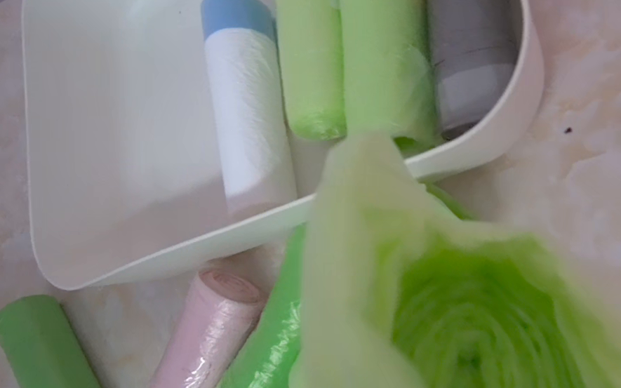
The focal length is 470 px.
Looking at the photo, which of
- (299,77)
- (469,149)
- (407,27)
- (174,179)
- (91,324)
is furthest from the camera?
(91,324)

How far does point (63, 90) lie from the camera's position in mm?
440

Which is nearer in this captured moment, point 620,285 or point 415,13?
point 620,285

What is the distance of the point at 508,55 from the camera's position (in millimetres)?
226

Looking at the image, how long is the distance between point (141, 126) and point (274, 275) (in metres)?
0.20

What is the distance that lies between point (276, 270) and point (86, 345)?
0.721 ft

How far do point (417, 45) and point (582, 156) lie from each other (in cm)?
10.8

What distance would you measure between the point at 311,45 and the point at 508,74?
12.3cm

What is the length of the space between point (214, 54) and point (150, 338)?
22.4 centimetres

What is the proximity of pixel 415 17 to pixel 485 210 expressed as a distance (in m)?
0.11

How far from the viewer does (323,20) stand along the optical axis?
11.67 inches

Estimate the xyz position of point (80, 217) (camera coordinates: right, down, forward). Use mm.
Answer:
(-164, 17, 417)

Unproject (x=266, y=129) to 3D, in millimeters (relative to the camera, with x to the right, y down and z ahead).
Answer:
(-24, -39, 325)

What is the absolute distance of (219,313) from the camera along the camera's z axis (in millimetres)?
331

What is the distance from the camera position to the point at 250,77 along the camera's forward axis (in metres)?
0.33

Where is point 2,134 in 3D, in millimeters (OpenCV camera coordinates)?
(-310, -58, 611)

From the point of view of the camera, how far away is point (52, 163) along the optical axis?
0.42 meters

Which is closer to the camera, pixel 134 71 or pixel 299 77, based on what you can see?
pixel 299 77

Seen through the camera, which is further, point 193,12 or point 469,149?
point 193,12

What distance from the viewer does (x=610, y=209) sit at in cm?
22.0

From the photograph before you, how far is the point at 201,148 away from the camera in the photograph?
419 mm

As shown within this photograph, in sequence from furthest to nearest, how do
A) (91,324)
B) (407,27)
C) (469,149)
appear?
(91,324), (407,27), (469,149)

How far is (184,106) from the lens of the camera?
17.17 inches
